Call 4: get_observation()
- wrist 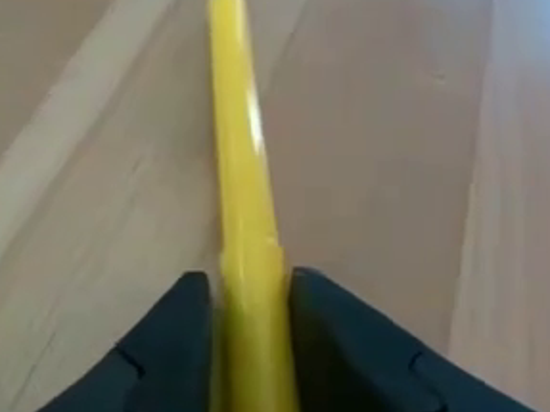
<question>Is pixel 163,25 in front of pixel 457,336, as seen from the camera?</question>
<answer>no</answer>
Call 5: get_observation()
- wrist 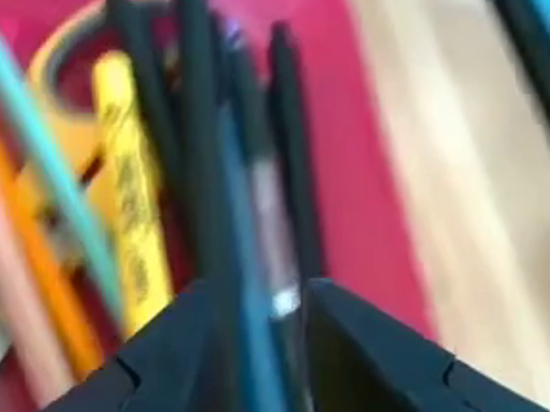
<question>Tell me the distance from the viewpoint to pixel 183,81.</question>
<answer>~16.0 cm</answer>
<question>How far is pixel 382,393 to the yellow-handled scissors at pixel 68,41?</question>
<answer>~13.9 cm</answer>
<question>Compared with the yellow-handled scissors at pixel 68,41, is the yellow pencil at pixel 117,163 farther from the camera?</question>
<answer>no</answer>
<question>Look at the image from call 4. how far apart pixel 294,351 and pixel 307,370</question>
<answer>~0.5 cm</answer>
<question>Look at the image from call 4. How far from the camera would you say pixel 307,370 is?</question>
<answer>~8.4 cm</answer>
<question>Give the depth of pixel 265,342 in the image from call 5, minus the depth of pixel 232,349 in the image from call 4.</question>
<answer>5.3 cm</answer>
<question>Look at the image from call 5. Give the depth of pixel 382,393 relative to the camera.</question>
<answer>~7.2 cm</answer>
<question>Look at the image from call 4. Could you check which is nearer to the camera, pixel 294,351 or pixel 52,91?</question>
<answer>pixel 294,351</answer>
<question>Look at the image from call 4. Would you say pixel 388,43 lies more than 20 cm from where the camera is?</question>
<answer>no</answer>
